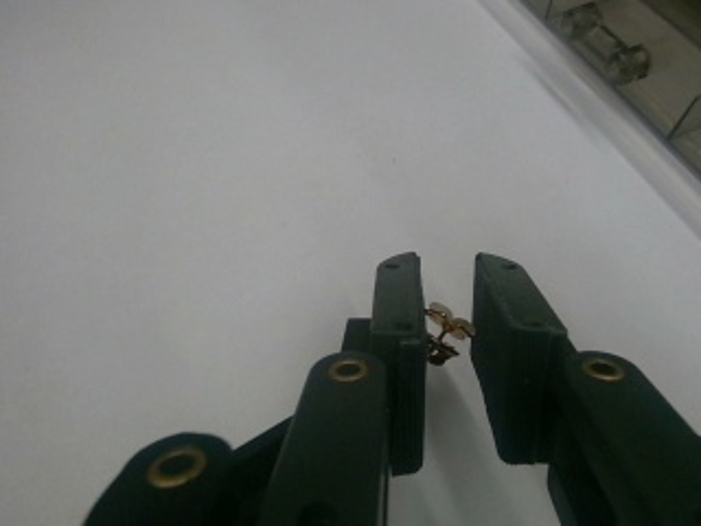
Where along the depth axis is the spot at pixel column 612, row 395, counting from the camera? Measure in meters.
Looks like 0.058 m.

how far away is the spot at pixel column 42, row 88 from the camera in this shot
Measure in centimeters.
The camera is 18.4 cm from the spot at pixel column 42, row 88.

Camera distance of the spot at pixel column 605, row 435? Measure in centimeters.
5.2 cm from the camera.

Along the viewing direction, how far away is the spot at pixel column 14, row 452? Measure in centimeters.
About 12.1 cm.

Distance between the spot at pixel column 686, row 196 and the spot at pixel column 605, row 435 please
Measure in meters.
About 0.125 m, straight-line.

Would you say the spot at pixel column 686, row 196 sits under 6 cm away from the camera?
Nope.

